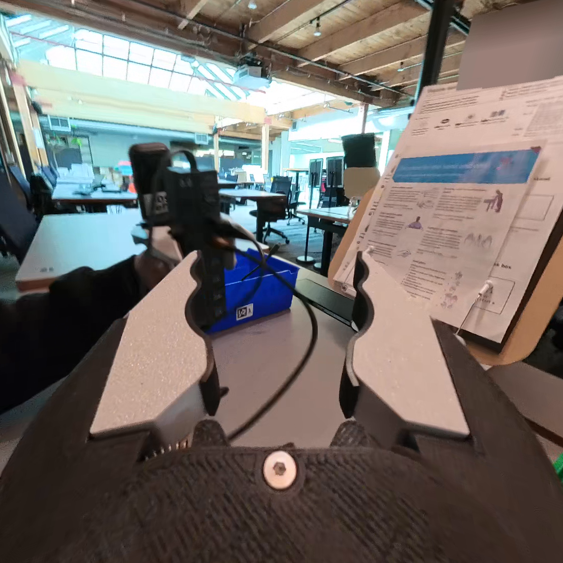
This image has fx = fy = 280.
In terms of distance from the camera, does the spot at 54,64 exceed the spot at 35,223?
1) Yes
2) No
1)
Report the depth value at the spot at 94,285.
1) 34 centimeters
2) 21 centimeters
1)
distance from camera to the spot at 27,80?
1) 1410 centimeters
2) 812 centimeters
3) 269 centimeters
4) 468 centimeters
4)
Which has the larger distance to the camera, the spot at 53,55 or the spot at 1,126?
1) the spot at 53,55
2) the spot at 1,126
1)
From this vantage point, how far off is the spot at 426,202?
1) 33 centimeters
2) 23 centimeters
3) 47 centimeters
3)
